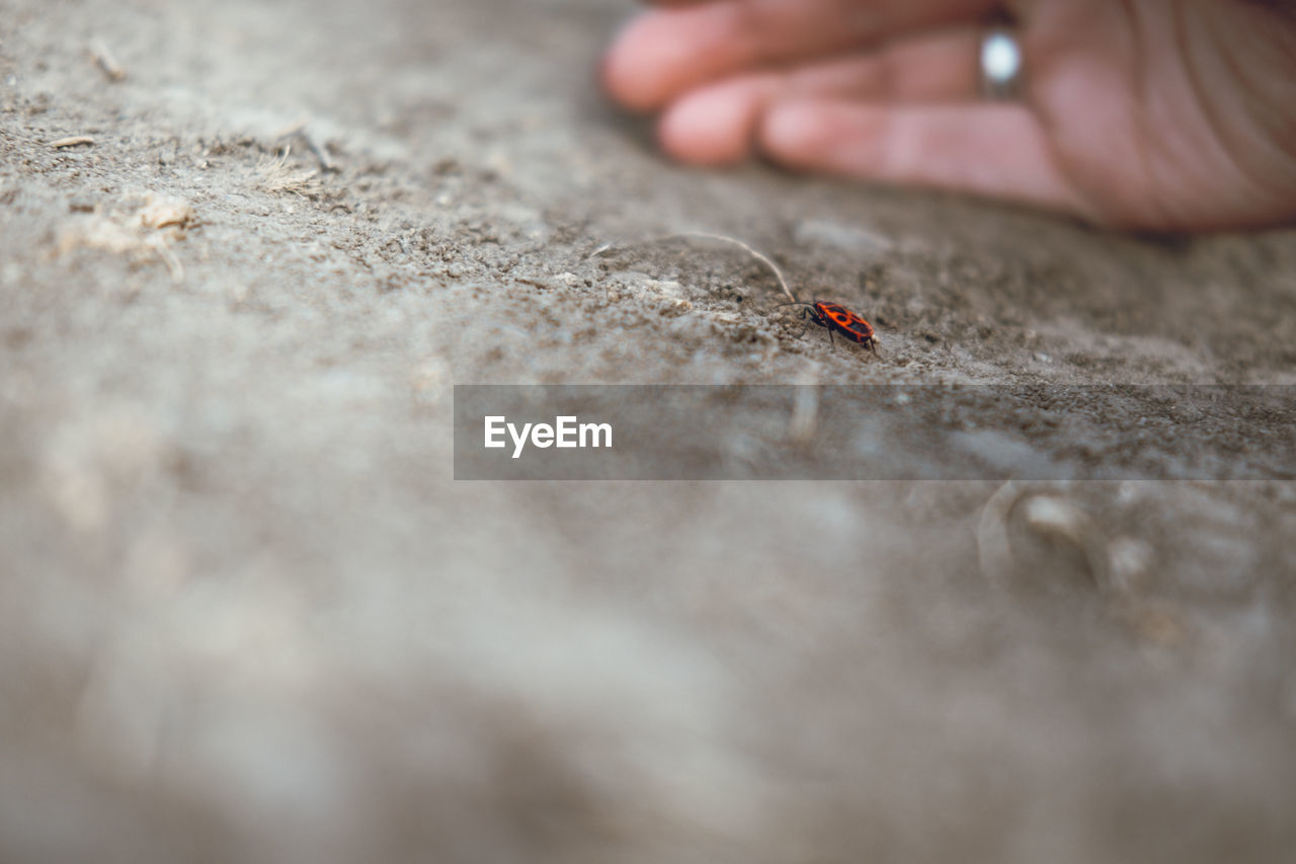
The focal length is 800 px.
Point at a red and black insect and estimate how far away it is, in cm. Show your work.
Location: (836, 322)
Opposite edges: (779, 304), (876, 337)
Apparent size = √((876 − 779)² + (337 − 304)²) = 102 px
Real size ≈ 1.2 cm
Distance = focal length × real size / apparent size = 800 × 1.2 / 102 = 9.4 cm
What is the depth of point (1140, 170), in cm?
12.7
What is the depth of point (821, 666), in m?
0.066
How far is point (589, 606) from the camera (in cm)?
6.8
